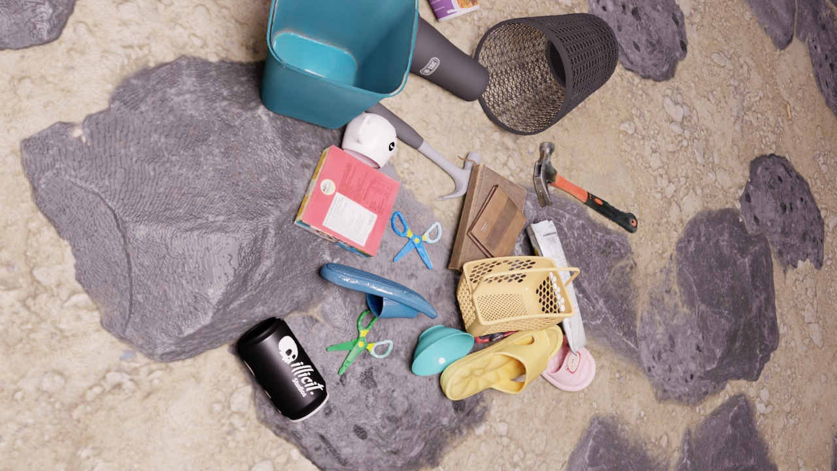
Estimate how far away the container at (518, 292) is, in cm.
105.5
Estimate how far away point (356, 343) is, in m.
1.009
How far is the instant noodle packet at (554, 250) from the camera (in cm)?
121.4
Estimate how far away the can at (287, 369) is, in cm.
90.1
